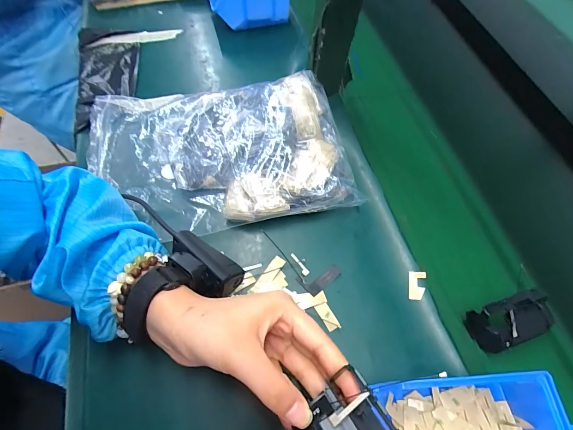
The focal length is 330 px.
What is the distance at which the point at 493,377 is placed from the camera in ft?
0.822

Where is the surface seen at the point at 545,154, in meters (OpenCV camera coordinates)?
(0.638, -0.149, 0.813)

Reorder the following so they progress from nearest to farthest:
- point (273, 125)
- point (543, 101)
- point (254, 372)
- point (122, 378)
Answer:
point (254, 372), point (122, 378), point (273, 125), point (543, 101)

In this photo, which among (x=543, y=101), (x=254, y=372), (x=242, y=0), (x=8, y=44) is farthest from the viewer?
(x=543, y=101)

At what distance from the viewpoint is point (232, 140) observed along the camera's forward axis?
39.7 cm

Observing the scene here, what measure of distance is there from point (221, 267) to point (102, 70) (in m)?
0.420

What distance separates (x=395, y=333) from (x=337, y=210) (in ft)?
0.477

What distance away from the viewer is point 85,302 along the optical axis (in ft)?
0.856

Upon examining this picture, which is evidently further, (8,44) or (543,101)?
(543,101)

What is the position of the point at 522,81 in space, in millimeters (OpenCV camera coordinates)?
(553, -312, 773)

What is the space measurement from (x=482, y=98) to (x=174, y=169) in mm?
811

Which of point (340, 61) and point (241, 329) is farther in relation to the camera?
point (340, 61)

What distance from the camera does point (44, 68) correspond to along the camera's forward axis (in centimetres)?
71.2

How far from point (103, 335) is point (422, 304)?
0.299 metres

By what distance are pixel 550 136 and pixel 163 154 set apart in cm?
87.9

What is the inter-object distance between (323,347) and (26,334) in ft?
1.429

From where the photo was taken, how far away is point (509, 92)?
800 millimetres

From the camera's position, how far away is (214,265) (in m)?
0.283

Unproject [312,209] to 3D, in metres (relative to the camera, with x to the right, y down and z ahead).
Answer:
(0.029, -0.006, 0.375)

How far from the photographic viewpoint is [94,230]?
0.272 meters

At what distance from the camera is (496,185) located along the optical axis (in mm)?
935

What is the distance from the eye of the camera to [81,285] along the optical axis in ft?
0.926

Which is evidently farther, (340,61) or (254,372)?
(340,61)
